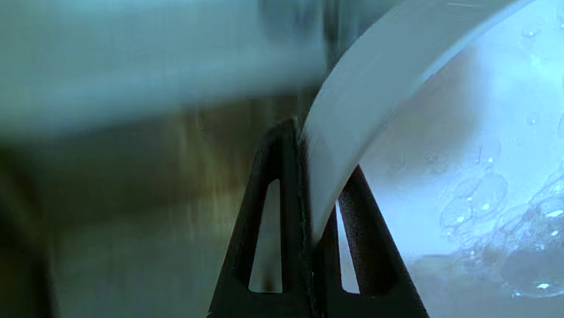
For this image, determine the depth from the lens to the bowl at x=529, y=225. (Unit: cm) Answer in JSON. {"value_cm": 18.4}
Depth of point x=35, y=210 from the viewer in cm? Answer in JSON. {"value_cm": 40.5}
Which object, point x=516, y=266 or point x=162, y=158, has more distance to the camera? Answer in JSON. {"value": "point x=162, y=158"}
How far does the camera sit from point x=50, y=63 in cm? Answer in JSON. {"value_cm": 34.1}
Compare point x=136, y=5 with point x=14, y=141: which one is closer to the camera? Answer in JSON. {"value": "point x=14, y=141"}
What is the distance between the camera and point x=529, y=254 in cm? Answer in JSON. {"value_cm": 18.4}
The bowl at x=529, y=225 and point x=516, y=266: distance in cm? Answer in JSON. {"value_cm": 1.5}
